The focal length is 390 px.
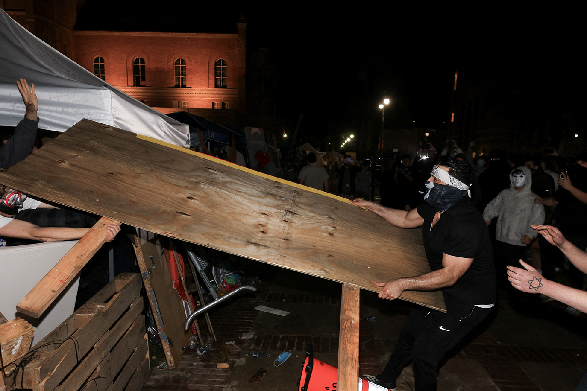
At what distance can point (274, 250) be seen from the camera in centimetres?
243

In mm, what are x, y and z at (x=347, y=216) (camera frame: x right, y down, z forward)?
(450, 181, 3197)

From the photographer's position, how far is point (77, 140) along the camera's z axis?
3000 mm

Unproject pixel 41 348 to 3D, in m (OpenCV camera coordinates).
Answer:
(-1.47, 0.90, 2.30)

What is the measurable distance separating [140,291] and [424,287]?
2509 mm

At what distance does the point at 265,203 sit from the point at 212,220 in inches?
20.2

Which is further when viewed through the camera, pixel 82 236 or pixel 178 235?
pixel 82 236

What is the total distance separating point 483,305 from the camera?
278 centimetres

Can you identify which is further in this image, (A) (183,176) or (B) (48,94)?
(B) (48,94)

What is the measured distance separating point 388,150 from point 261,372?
242 ft

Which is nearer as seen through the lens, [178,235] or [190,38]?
[178,235]

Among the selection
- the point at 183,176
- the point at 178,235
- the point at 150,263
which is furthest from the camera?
the point at 150,263

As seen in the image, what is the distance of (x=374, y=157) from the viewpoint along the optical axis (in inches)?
1665

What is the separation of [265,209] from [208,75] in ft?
125

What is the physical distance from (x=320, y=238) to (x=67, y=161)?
5.83 ft

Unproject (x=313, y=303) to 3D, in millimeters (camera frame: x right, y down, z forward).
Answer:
(304, 1622, 5738)

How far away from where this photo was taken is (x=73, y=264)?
237 cm

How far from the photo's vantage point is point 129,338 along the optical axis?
10.6 feet

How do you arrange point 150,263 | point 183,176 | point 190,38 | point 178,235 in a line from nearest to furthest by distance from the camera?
1. point 178,235
2. point 183,176
3. point 150,263
4. point 190,38

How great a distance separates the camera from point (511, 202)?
565 centimetres

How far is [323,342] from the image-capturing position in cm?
450

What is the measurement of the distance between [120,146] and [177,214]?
998 millimetres

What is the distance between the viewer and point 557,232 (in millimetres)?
2409
